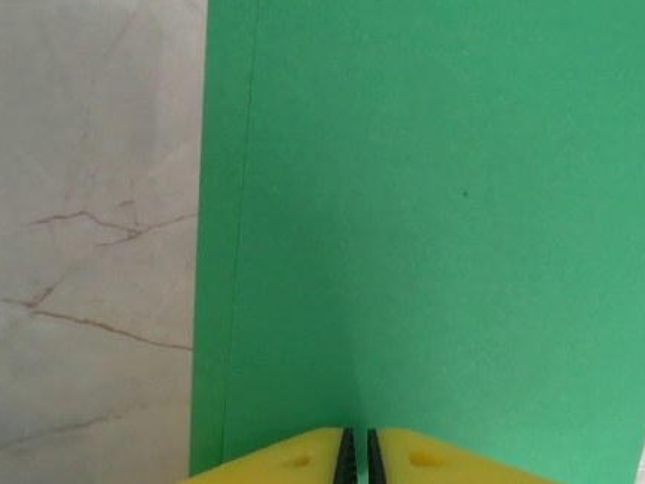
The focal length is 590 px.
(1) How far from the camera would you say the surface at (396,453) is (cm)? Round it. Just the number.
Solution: 8
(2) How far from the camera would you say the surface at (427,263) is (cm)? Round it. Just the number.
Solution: 9
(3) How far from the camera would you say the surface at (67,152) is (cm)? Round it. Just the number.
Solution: 7
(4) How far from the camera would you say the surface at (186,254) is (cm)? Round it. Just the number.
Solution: 8
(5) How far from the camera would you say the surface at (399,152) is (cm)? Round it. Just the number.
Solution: 9
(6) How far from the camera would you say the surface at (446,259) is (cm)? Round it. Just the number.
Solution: 9
